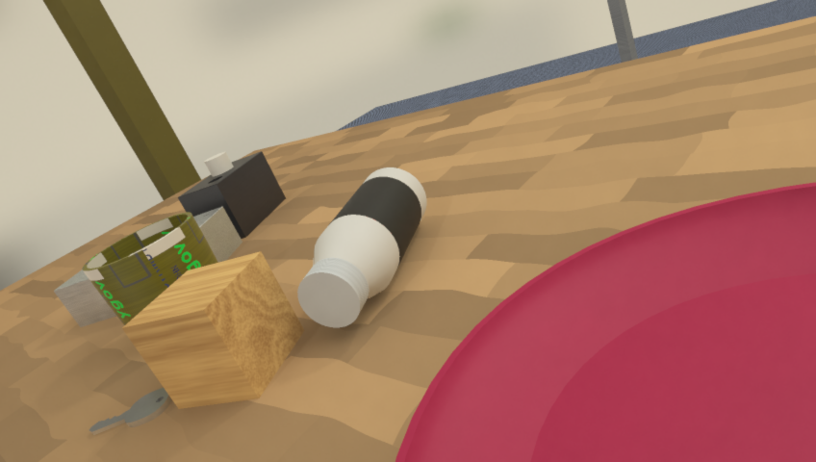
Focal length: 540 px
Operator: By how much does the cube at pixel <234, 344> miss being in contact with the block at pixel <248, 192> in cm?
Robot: 19.6cm
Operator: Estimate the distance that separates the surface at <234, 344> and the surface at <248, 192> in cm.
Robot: 28.8cm
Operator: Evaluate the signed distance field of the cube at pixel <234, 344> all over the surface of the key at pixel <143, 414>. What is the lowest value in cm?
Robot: 0.9cm
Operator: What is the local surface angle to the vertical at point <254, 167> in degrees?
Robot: 0 deg
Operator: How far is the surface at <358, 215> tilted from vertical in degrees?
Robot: 68 deg
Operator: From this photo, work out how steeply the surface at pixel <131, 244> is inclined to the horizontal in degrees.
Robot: 89 deg
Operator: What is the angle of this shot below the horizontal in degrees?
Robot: 21 deg
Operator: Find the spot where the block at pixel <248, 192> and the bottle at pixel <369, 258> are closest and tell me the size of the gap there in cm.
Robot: 17.1cm
